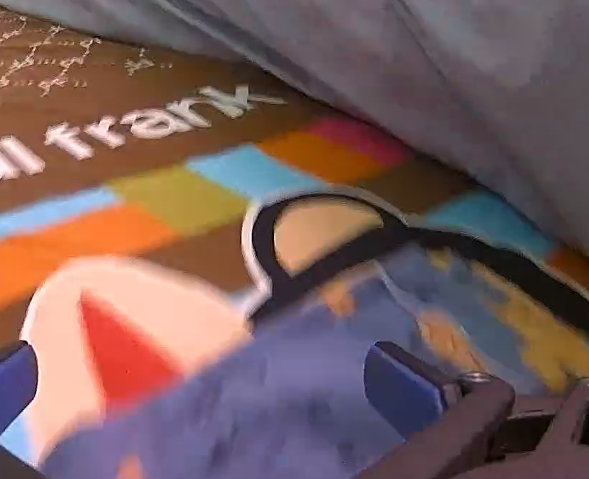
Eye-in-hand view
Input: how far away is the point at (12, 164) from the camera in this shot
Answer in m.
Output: 0.386
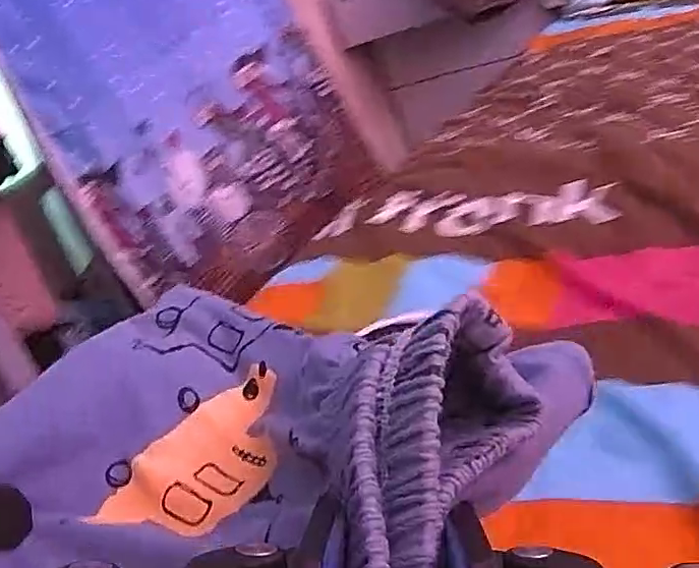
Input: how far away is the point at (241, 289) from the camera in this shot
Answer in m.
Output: 1.111
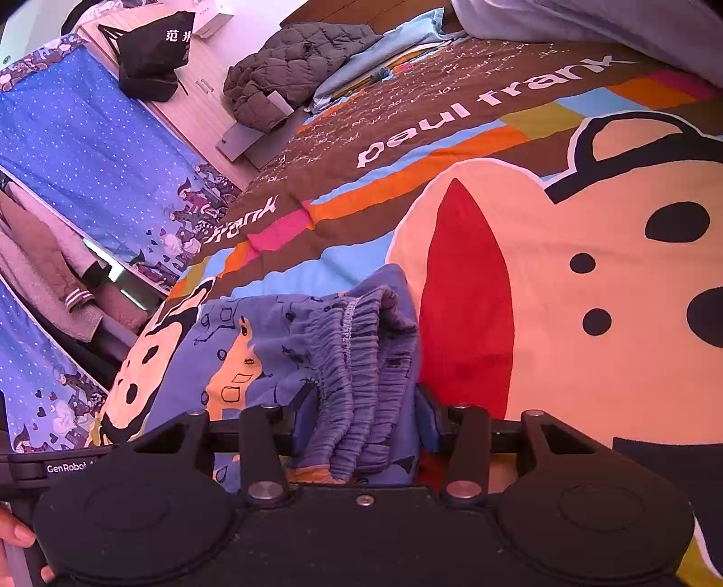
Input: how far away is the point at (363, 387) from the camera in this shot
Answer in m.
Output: 0.128
